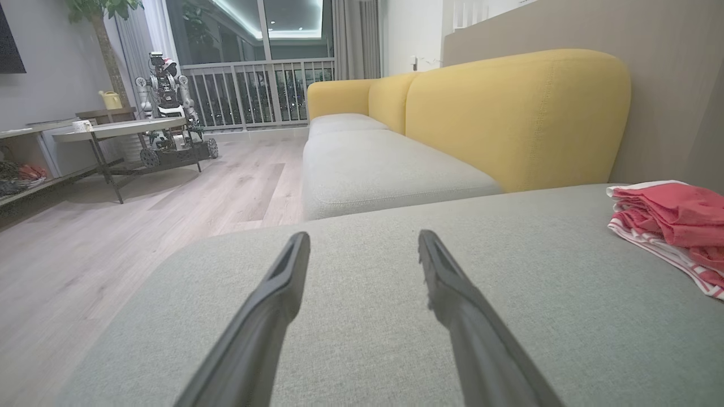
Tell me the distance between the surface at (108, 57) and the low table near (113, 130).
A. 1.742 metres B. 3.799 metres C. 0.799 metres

A.

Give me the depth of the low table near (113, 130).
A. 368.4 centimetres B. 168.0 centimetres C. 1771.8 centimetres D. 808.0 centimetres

B.

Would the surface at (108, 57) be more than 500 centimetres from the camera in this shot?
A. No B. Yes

A.

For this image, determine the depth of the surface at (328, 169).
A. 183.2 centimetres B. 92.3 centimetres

B.

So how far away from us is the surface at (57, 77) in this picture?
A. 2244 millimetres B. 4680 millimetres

A.

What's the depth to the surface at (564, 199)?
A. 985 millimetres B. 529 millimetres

B.

